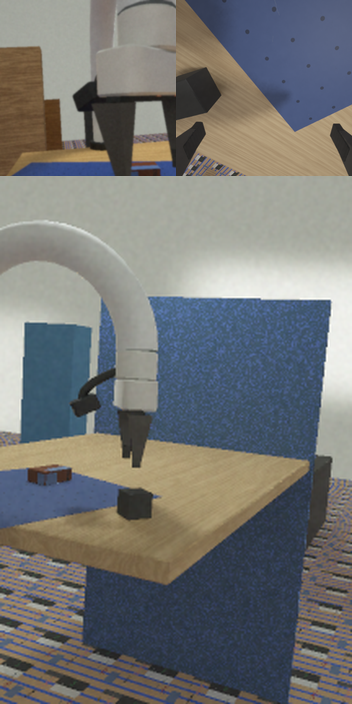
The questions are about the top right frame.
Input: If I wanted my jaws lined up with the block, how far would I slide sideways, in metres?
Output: Left by 0.073m.
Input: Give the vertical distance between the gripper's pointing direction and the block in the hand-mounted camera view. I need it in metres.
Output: Up by 0.015m.
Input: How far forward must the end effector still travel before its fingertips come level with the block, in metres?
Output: 0.028m.
